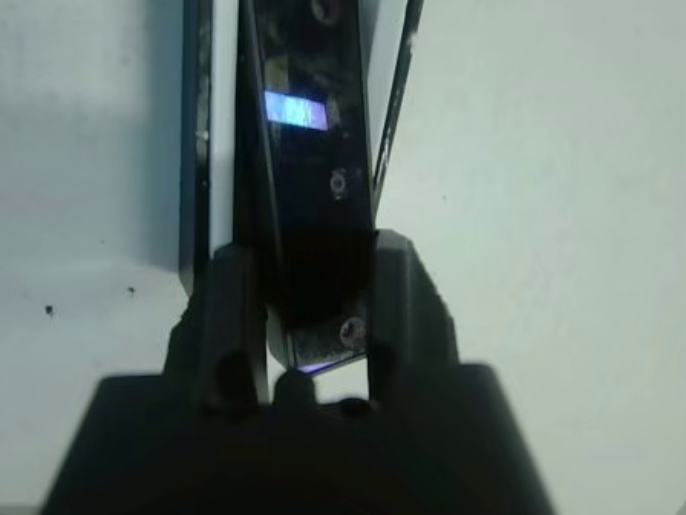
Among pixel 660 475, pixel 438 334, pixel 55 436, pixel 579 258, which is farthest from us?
pixel 660 475

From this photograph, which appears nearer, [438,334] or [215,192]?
[438,334]

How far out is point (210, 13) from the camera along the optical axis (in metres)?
0.089

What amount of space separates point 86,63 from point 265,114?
1.67 inches

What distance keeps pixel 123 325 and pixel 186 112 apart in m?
0.064

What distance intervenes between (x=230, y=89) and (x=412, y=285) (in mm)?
55

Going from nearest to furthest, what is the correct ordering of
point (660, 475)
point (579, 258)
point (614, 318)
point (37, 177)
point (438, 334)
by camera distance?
point (438, 334) < point (37, 177) < point (579, 258) < point (614, 318) < point (660, 475)

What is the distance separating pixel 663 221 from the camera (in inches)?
9.49

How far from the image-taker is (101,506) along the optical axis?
46 mm

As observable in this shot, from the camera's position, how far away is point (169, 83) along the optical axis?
0.106m

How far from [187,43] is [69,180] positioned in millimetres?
43

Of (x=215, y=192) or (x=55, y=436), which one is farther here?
(x=55, y=436)

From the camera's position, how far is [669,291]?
0.916 ft

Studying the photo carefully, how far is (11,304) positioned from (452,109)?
0.139 m

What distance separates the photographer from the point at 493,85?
152mm

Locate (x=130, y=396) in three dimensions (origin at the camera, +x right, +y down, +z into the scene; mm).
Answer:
(-28, 18, 58)

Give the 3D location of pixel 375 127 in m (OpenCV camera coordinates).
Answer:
(0.008, -0.031, 0.111)

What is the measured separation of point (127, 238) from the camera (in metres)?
0.117

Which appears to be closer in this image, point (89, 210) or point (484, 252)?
point (89, 210)

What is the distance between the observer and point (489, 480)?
2.00 inches

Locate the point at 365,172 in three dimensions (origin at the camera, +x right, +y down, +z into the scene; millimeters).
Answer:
(5, -20, 106)

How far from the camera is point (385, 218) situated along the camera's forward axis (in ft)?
0.507

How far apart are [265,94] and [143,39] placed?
0.110ft
